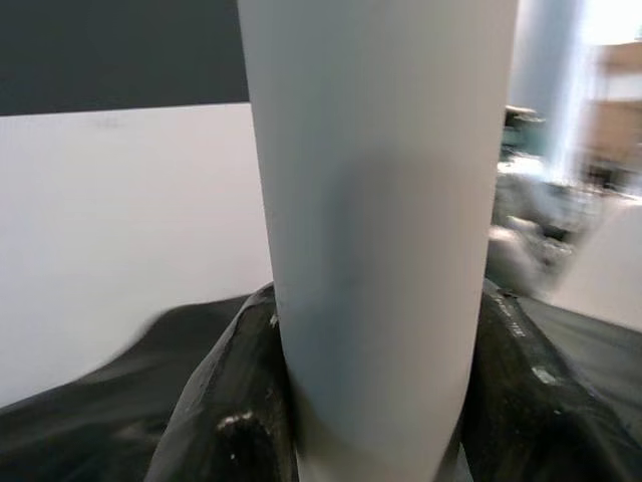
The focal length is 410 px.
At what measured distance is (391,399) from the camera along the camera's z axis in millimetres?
61

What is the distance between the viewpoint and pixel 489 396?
63mm

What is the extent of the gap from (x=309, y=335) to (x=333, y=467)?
25 millimetres

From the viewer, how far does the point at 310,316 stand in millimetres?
60

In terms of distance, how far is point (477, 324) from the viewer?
0.07 metres

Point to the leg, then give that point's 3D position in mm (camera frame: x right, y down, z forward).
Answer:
(381, 252), at (7, 1, 55)

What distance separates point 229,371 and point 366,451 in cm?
2.6

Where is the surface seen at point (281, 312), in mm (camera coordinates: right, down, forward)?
(-7, 11, 65)

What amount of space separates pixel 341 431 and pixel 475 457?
2.2cm

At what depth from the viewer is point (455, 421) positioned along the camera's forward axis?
67 mm

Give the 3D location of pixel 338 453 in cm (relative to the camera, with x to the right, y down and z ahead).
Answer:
(0.2, 3.5, 6.7)

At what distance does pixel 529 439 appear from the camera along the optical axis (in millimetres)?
56

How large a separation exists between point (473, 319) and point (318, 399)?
0.03m

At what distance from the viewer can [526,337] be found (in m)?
0.06

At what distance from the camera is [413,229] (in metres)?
0.06
